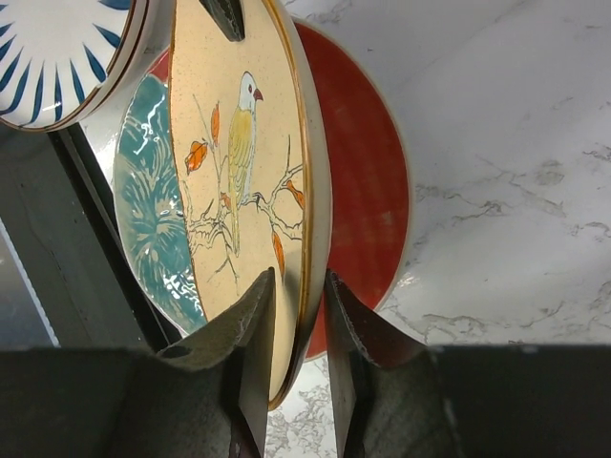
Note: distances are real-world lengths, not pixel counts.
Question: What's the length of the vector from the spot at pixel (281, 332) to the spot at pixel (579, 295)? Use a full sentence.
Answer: In the real scene, the spot at pixel (281, 332) and the spot at pixel (579, 295) are separated by 15.8 centimeters, point to point.

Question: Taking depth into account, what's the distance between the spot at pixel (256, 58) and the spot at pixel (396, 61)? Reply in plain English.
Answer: Straight-line distance, the spot at pixel (256, 58) to the spot at pixel (396, 61): 10.1 centimeters.

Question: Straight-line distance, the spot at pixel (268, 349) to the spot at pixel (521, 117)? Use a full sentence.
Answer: The Euclidean distance from the spot at pixel (268, 349) to the spot at pixel (521, 117) measures 16.9 centimeters.

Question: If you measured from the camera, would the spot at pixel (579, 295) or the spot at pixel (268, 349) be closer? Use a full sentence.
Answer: Between the spot at pixel (579, 295) and the spot at pixel (268, 349), the one closer to the camera is the spot at pixel (268, 349).

